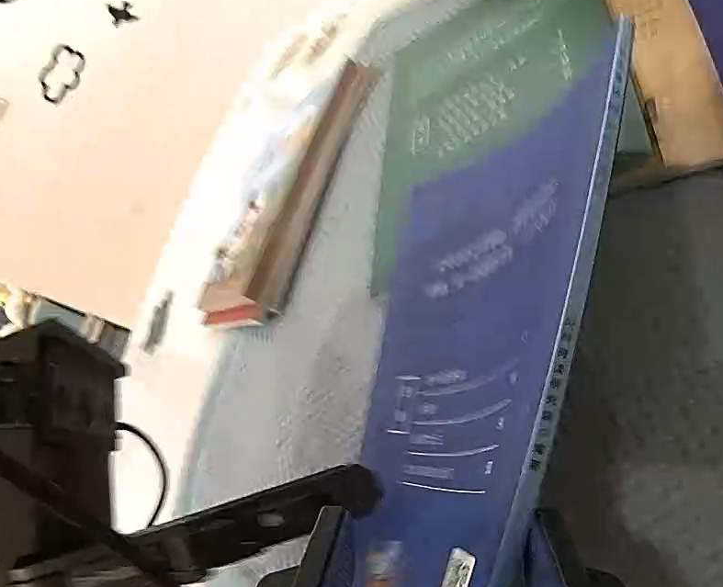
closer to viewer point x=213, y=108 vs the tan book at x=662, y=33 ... the tan book at x=662, y=33
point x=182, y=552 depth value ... 15 centimeters
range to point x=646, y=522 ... 14 centimeters
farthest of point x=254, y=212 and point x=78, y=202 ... point x=78, y=202
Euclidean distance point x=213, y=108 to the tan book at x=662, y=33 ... 167 centimeters
